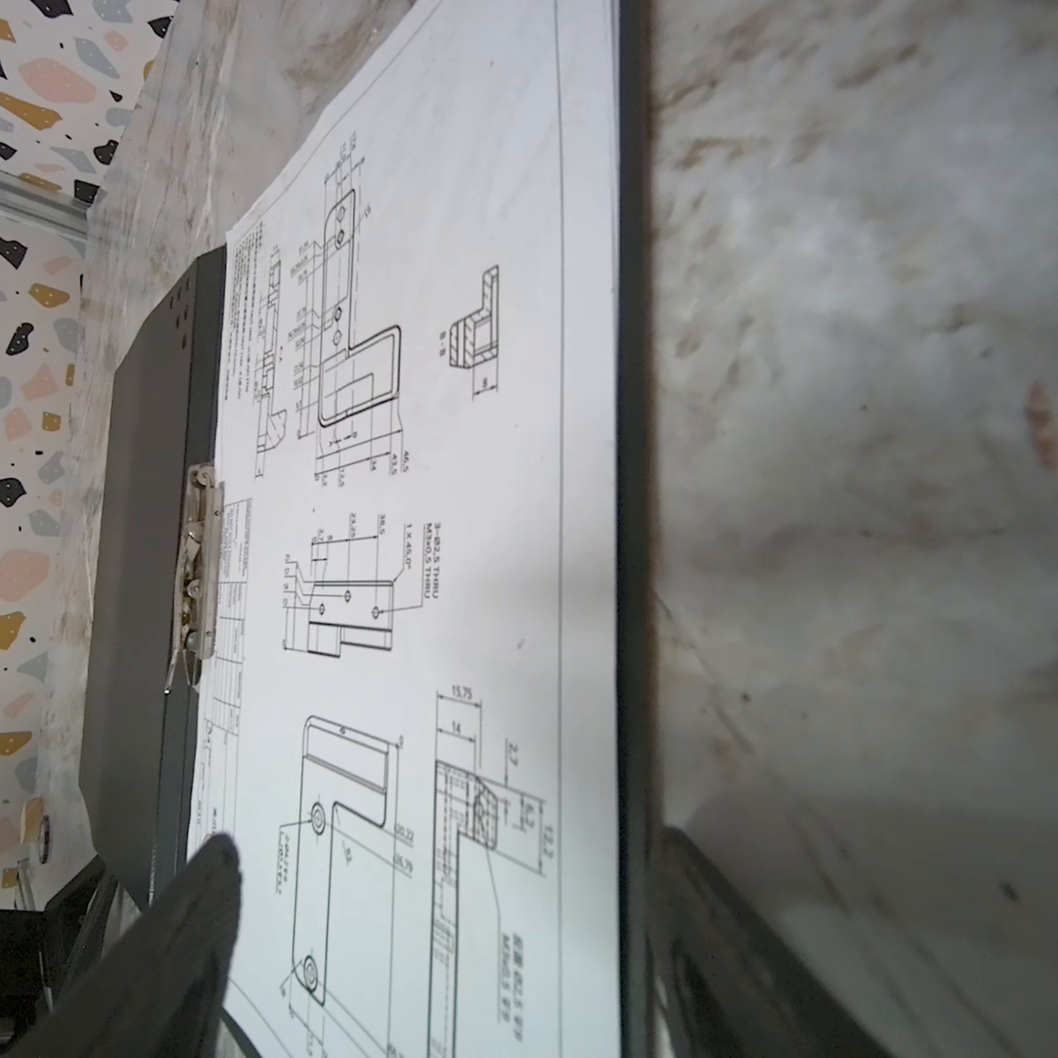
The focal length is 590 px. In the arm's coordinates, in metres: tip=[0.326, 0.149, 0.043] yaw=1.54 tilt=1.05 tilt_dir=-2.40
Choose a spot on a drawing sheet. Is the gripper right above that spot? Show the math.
Drawing sheet: pixel (408, 740)
Spot straight below the gripper: (555, 828)
Error right in the picture ≈ -0.045 m
Error up in the picture ≈ 0.012 m
Picture right, in the arm's axes = (cos(yaw), sin(yaw)) = (cos(1.54), sin(1.54)) = (0.031, 1.000)
Picture up, in the arm's axes = (-sin(yaw), cos(yaw)) = (-1.000, 0.031)
Move = error right × picture right + error up × picture up = -0.045 × (0.031, 1.000) + 0.012 × (-1.000, 0.031) = (-0.013, -0.045) m
Goal = tip + move = (0.326, 0.149) + (-0.013, -0.045) = (0.313, 0.104) m
Length of the move = √((-0.013)² + (-0.045)²) = 0.047 m
Lined up (within 0.02 m)? 0.047 ≥ 0.02, so no
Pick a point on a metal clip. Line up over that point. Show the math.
Metal clip: pixel (203, 490)
Spot straight below the gripper: (555, 828)
Error right in the picture ≈ -0.198 m
Error up in the picture ≈ 0.101 m
Picture right, in the arm's axes = (cos(yaw), sin(yaw)) = (cos(1.54), sin(1.54)) = (0.031, 1.000)
Picture up, in the arm's axes = (-sin(yaw), cos(yaw)) = (-1.000, 0.031)
Move = error right × picture right + error up × picture up = -0.198 × (0.031, 1.000) + 0.101 × (-1.000, 0.031) = (-0.107, -0.195) m
Goal = tip + move = (0.326, 0.149) + (-0.107, -0.195) = (0.219, -0.046) m
Length of the move = √((-0.107)² + (-0.195)²) = 0.222 m
Lined up before the move (within 0.02 m)? 0.222 ≥ 0.02, so no
